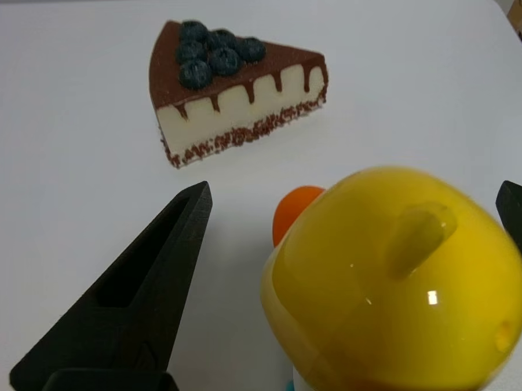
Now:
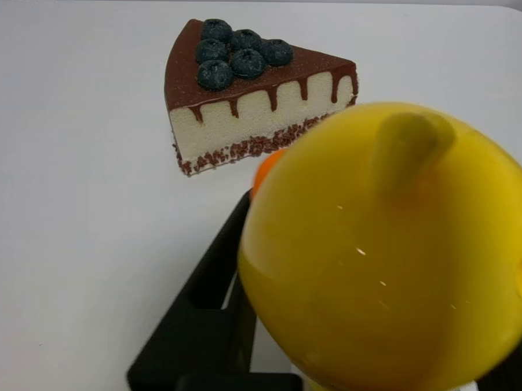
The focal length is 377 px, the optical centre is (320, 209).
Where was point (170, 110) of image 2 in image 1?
[157, 108]
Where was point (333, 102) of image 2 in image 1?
[306, 91]
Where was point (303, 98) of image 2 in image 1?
[278, 90]
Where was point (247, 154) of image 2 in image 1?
[230, 144]
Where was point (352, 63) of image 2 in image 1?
[321, 55]
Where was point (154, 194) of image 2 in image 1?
[147, 186]
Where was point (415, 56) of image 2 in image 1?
[381, 42]
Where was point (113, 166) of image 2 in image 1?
[106, 162]
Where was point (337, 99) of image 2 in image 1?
[309, 88]
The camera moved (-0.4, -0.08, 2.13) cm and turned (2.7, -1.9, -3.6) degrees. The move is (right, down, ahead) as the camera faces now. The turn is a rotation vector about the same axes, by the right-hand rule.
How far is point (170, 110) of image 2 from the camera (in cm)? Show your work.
Match in image 1: (157, 108)
Lens distortion: small
Corrected for the turn = (157, 108) rotated by (-2.7, 1.9, 3.6) degrees = (179, 119)
Parallax in x = 179 - 170 = 9 px, too small to triangulate
Depth by eye ≈ 16.1 cm
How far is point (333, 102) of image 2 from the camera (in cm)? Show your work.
Match in image 1: (306, 91)
Lens distortion: small
Corrected for the turn = (306, 91) rotated by (-2.7, 1.9, 3.6) degrees = (325, 110)
Parallax in x = 325 - 333 = -8 px, too small to triangulate
Depth by eye ≈ 20.2 cm
